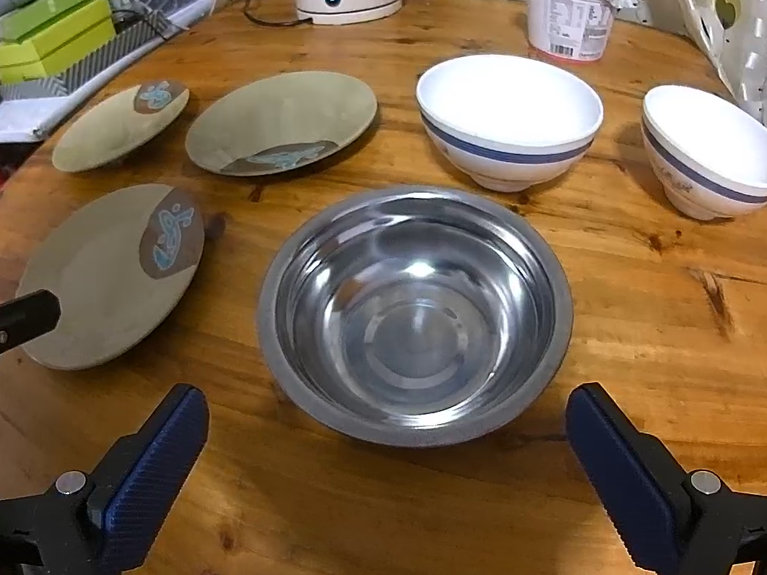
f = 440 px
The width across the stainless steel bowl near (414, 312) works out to 128 mm.
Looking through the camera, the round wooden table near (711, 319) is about 198 mm away.
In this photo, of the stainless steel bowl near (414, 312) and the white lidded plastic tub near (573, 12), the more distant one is the white lidded plastic tub.
